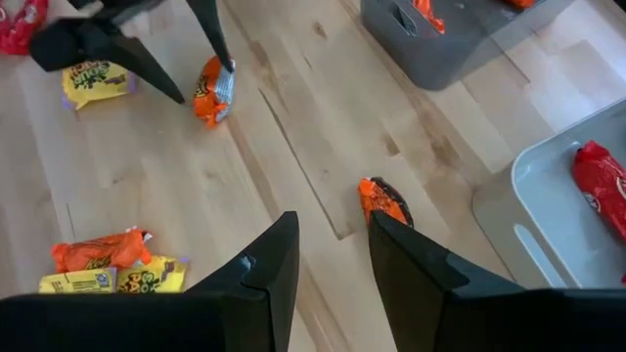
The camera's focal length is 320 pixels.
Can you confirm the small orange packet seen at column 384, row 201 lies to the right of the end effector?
yes
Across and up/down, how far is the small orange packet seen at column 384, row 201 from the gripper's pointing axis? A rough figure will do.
right by 5 centimetres, down by 6 centimetres
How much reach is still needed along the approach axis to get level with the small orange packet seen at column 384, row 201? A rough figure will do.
roughly 14 centimetres
